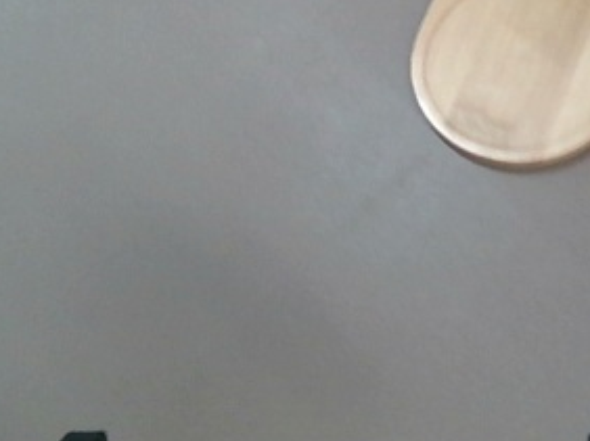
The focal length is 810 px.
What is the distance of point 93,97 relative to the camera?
588 millimetres

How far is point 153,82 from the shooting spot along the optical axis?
0.57 metres

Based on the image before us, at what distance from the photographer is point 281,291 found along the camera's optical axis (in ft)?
1.64

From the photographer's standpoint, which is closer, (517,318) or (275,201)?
(517,318)

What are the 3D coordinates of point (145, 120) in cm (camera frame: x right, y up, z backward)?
(-10.0, 6.9, -56.8)

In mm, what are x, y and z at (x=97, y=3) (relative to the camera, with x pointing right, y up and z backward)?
(-145, 162, -614)

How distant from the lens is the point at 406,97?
510 millimetres

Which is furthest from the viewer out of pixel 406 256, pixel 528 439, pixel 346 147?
pixel 346 147

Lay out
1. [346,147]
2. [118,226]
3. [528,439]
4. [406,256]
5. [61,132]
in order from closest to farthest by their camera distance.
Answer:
[528,439]
[406,256]
[346,147]
[118,226]
[61,132]

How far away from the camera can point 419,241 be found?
480mm

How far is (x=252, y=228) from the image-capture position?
51.7 centimetres

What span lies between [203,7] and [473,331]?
0.30 m

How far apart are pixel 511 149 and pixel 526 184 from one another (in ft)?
0.07

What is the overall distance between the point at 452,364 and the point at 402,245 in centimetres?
7.6

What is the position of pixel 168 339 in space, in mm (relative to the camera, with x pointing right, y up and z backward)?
(-75, -72, -514)

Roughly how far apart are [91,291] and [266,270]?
11.9cm

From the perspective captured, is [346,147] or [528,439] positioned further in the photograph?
[346,147]

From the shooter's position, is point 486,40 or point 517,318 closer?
point 517,318

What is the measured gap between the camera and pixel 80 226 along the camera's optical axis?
559 mm

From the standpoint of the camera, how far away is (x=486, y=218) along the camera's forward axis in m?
0.47

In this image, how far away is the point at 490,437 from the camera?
0.43m

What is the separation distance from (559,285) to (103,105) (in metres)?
0.34

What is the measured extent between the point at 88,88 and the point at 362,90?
202 mm
